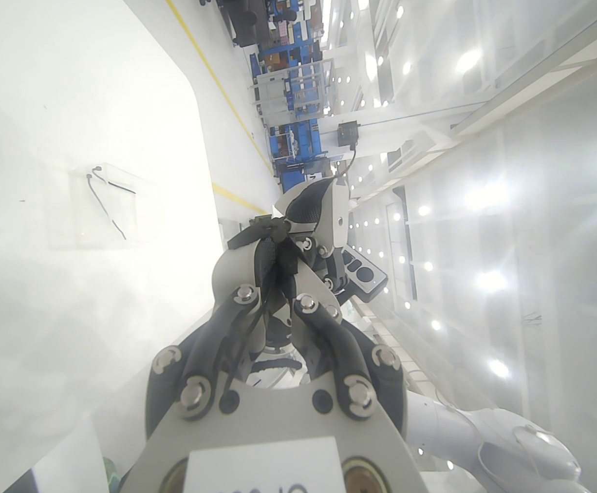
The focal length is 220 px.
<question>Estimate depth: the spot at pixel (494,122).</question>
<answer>6.10 metres</answer>
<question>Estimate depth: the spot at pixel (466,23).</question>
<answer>5.57 metres</answer>
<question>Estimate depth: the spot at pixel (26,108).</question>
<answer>0.20 metres</answer>
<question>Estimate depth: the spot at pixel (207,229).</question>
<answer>0.56 metres</answer>
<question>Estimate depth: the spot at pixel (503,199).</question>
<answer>6.38 metres</answer>
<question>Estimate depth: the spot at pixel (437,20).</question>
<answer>6.15 metres</answer>
